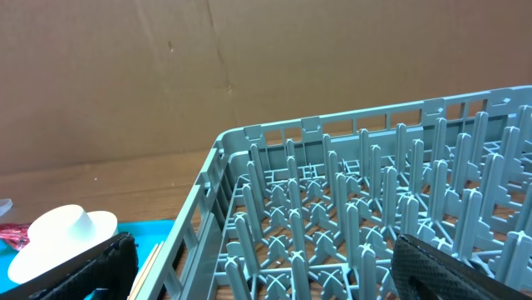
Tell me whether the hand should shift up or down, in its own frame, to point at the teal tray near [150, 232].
down
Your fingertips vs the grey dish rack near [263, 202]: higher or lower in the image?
lower
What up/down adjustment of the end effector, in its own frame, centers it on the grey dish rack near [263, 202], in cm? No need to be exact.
17 cm down
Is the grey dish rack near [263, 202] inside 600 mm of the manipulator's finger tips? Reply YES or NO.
YES
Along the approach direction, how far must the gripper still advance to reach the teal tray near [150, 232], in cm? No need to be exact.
24 cm
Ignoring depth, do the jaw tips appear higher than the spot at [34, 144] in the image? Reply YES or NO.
NO
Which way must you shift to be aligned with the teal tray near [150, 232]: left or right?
left
